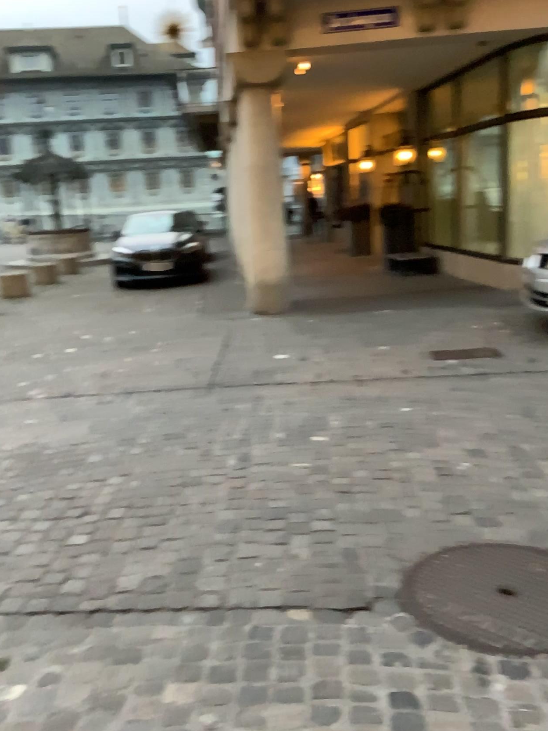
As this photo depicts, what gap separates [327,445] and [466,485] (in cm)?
85

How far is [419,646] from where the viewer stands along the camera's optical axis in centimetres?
219

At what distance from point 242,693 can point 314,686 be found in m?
0.21

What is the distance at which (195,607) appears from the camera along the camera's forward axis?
2.48 metres

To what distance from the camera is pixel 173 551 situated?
2875 millimetres

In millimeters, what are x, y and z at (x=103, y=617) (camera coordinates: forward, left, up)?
(2453, 589, -872)

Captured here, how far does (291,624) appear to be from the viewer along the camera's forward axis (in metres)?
2.35

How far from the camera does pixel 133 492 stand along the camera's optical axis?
3460 millimetres

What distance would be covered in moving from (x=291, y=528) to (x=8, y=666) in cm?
123

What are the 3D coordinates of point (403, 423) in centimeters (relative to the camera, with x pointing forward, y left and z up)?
(417, -76, -34)

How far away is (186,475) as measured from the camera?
3618 millimetres

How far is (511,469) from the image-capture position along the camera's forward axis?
3.42 meters

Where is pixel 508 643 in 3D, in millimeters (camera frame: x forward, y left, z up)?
(2191, -719, -852)

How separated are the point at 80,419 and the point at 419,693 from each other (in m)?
3.17

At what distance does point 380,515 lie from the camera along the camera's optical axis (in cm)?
307

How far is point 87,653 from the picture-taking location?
2251 mm

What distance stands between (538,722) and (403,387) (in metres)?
3.14
